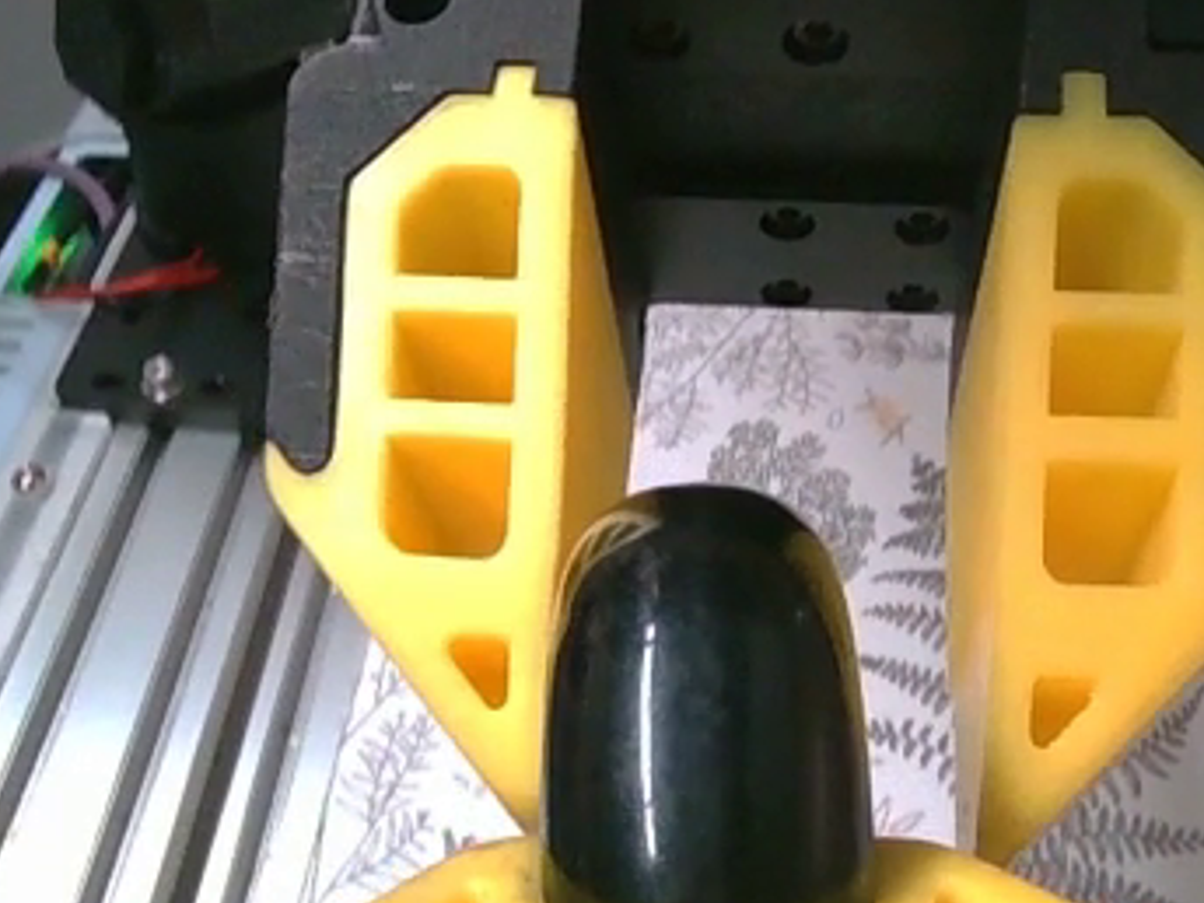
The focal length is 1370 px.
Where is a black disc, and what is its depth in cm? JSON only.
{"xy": [698, 859], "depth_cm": 7.6}
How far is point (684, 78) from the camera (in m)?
0.146
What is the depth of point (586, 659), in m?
0.084
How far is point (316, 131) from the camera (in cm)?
12.2
